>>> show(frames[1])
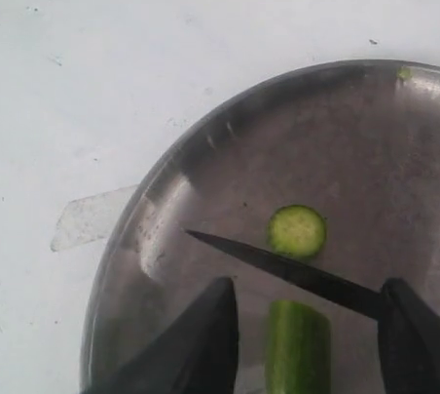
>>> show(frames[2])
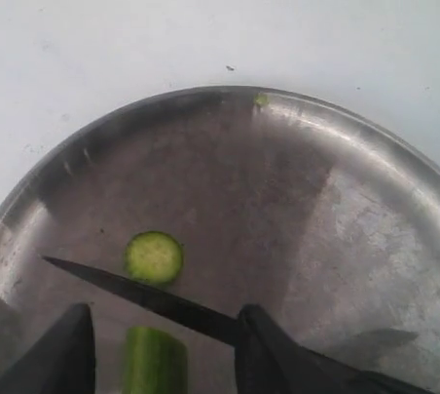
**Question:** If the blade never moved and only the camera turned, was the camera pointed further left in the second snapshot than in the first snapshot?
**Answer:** no

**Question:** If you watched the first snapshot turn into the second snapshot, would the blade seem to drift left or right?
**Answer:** left

